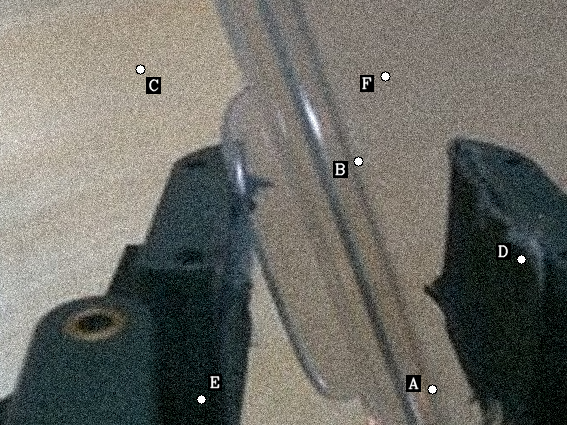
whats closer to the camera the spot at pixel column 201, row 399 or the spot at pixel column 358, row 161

the spot at pixel column 201, row 399

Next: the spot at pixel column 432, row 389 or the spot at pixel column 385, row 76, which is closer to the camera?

the spot at pixel column 432, row 389

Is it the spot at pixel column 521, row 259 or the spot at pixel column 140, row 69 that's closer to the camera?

the spot at pixel column 521, row 259

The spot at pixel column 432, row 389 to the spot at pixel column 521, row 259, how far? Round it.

0.08 meters

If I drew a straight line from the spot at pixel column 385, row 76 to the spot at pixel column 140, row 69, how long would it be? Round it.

0.07 meters

